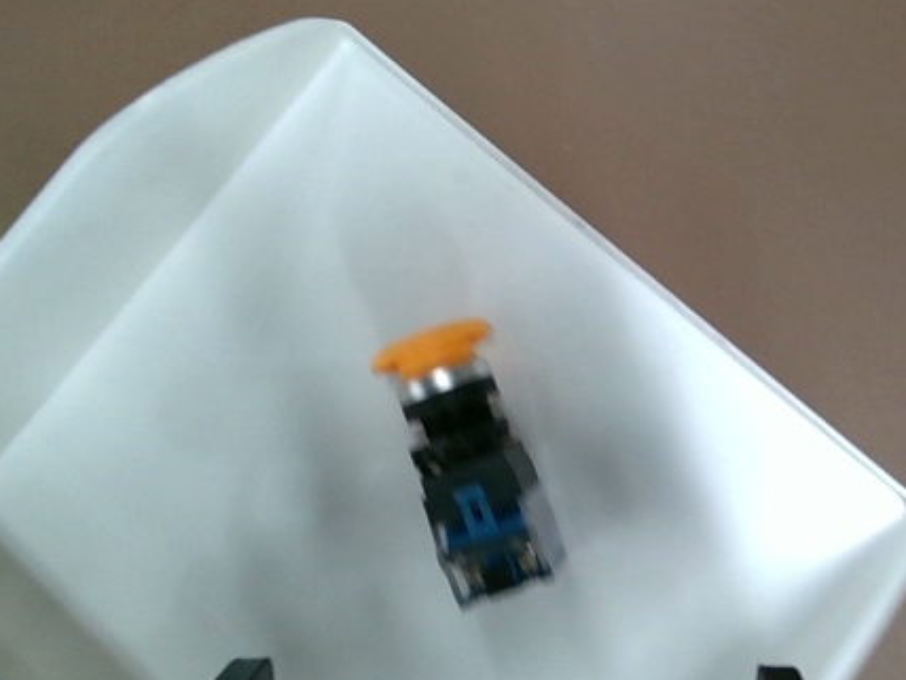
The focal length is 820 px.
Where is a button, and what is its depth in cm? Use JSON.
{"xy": [468, 477], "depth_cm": 23.5}
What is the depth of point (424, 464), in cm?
24.1
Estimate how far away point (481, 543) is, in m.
0.234
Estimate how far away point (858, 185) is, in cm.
45.4
